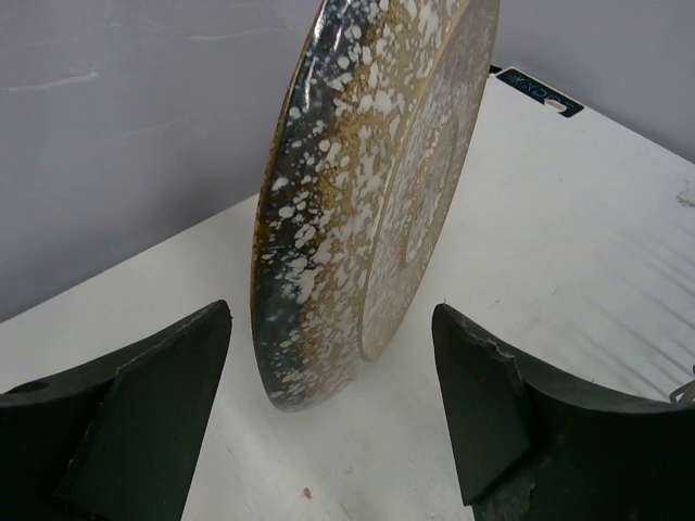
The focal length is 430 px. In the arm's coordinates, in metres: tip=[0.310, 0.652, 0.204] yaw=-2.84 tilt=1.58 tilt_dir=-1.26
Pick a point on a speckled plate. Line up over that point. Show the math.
Speckled plate: pixel (384, 94)
Spot straight below the gripper: (329, 314)
Error right in the picture ≈ 0.018 m
Error up in the picture ≈ 0.023 m
Picture right, in the arm's axes = (cos(yaw), sin(yaw)) = (cos(-2.84), sin(-2.84)) = (-0.955, -0.297)
Picture up, in the arm's axes = (-sin(yaw), cos(yaw)) = (0.297, -0.955)
Move = error right * picture right + error up * picture up = 0.018 * (-0.955, -0.297) + 0.023 * (0.297, -0.955) = (-0.010, -0.027) m
Goal = tip + move = (0.310, 0.652) + (-0.010, -0.027) = (0.300, 0.625) m
Length of the move = sqrt((-0.010)^2 + (-0.027)^2) = 0.029 m
Lined up before the move (within 0.02 m)? 0.029 >= 0.02, so no
